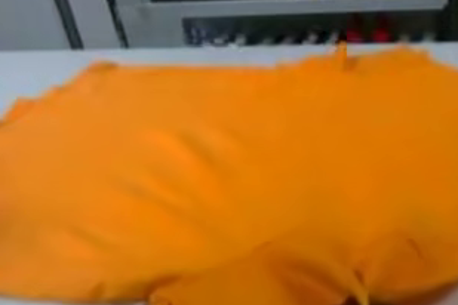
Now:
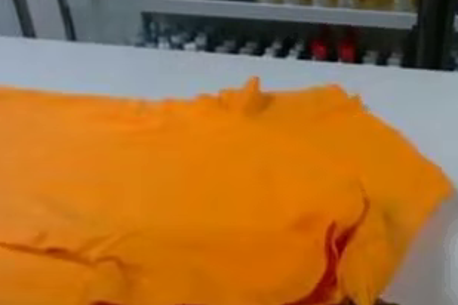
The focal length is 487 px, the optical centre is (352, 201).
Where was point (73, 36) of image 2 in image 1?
[127, 47]
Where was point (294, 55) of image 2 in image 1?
[331, 45]
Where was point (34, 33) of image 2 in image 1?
[83, 49]
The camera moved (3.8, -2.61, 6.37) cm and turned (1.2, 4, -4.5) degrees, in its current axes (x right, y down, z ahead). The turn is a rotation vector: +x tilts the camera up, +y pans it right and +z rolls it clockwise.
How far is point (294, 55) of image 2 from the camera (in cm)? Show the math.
In image 1: (331, 45)
Lens distortion: small
Without the rotation = (331, 45) rotated by (-1.2, -4, 4.5) degrees = (309, 53)
Disparity in x = 309 − 294 = 15 px
Pixels from centre = 309 − 352 = -43 px
Depth = (focal length × move right − pixels from centre × move ahead) / disparity = (487 × 3.8 − (-43) × 6.37) / 15 = (1850.6 − (-273.91)) / 15 = 2124.51 / 15 = 141.6 cm
